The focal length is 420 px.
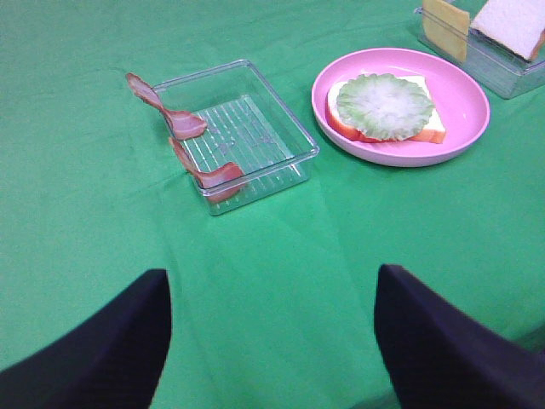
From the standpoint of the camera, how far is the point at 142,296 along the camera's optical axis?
3.85 inches

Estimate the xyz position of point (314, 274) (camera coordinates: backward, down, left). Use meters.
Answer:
(-0.397, 0.084, -0.041)

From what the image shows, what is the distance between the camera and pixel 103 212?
45.1cm

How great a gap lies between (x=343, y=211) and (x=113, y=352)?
0.379m

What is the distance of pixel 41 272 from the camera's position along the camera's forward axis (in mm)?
405

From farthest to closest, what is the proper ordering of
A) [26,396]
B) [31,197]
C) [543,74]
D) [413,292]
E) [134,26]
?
[134,26] > [543,74] > [31,197] > [413,292] > [26,396]

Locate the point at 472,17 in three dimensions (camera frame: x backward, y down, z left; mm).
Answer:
(-694, -275, -329)

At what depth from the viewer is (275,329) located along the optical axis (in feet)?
1.193

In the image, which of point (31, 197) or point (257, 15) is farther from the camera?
point (257, 15)

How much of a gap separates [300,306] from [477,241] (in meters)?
0.189

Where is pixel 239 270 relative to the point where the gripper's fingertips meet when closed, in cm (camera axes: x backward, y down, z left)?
(-28.0, 4.9, 3.0)

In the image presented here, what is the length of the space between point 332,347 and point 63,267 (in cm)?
26.3

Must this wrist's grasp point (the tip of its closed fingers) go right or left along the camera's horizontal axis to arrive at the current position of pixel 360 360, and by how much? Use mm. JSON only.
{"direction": "right", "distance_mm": 73}

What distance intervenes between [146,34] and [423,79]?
436 millimetres

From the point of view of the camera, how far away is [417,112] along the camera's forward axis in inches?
19.77

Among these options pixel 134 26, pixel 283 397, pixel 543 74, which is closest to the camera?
pixel 283 397

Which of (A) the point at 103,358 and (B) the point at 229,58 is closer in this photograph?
(A) the point at 103,358

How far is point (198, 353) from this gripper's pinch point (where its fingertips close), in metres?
0.262

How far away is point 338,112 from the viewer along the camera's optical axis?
1.674 feet

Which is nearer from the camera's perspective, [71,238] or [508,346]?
[508,346]

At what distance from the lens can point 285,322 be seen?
0.367m

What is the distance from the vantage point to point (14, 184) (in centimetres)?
48.0

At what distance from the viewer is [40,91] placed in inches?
23.28

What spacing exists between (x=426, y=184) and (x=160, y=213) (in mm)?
291

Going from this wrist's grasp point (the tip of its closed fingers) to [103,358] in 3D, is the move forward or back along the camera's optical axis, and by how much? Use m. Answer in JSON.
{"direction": "back", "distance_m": 0.045}

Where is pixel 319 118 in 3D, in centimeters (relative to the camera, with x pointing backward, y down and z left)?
(-49.7, -8.0, -5.8)
